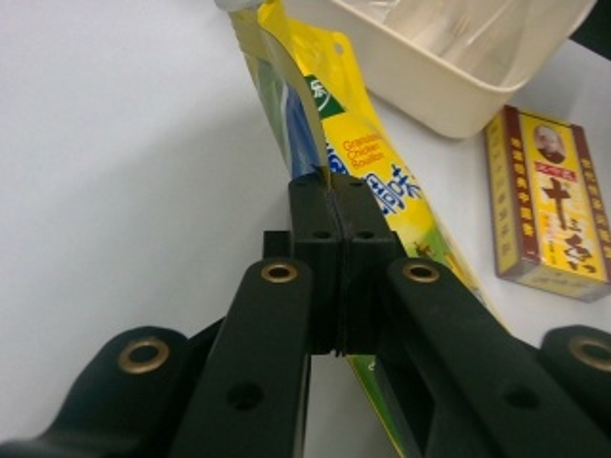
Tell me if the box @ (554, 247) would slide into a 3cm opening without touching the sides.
Nope.
